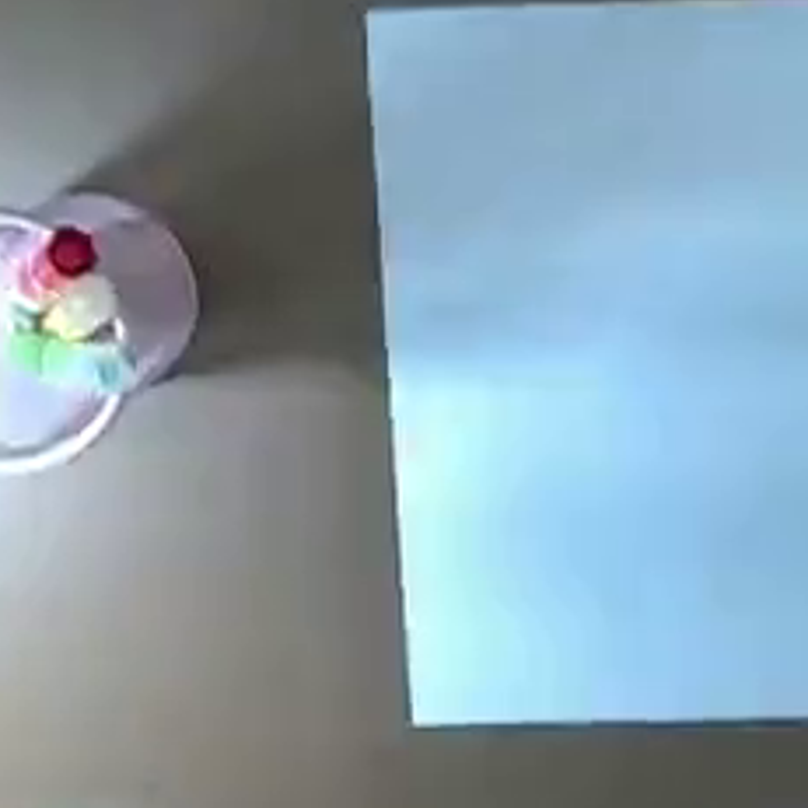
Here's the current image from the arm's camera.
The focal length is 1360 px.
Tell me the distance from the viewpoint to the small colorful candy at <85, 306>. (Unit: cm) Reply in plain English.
From the lens, the small colorful candy at <85, 306> is about 42.1 cm away.
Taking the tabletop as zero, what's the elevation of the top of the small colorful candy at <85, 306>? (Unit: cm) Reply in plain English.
The top of the small colorful candy at <85, 306> is 12.0 cm above the tabletop.
